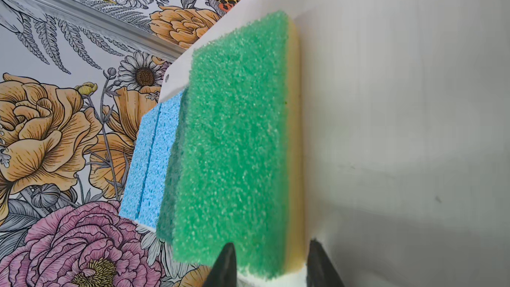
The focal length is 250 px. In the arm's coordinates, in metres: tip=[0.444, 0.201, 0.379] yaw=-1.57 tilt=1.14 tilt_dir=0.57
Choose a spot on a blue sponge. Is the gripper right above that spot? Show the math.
Blue sponge: at (167, 123)
Where the gripper would land: (277, 251)
Gap right in the picture: about -0.173 m
Gap up in the picture: about 0.098 m
Picture right, in the arm's axes = (cos(yaw), sin(yaw)) = (cos(-1.57), sin(-1.57)) = (0.001, -1.000)
Picture up, in the arm's axes = (-sin(yaw), cos(yaw)) = (1.000, 0.001)
Move = gap right * picture right + gap up * picture up = -0.173 * (0.001, -1.000) + 0.098 * (1.000, 0.001) = (0.098, 0.173) m
Target = tip + move = (0.444, 0.201) + (0.098, 0.173) = (0.542, 0.374) m
Length of the move = sqrt(0.098^2 + 0.173^2) = 0.199 m
Lined up (within 0.02 m)? 0.199 >= 0.02, so no
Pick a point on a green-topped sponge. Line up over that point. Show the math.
Green-topped sponge: at (239, 188)
Where the gripper would land: (277, 251)
Gap right in the picture: about -0.018 m
Gap up in the picture: about 0.023 m
Picture right, in the arm's axes = (cos(yaw), sin(yaw)) = (cos(-1.57), sin(-1.57)) = (0.001, -1.000)
Picture up, in the arm's axes = (-sin(yaw), cos(yaw)) = (1.000, 0.001)
Move = gap right * picture right + gap up * picture up = -0.018 * (0.001, -1.000) + 0.023 * (1.000, 0.001) = (0.023, 0.018) m
Target = tip + move = (0.444, 0.201) + (0.023, 0.018) = (0.467, 0.219) m
Length of the move = sqrt(0.023^2 + 0.018^2) = 0.029 m
Lined up before the move (within 0.02 m)? 0.029 >= 0.02, so no
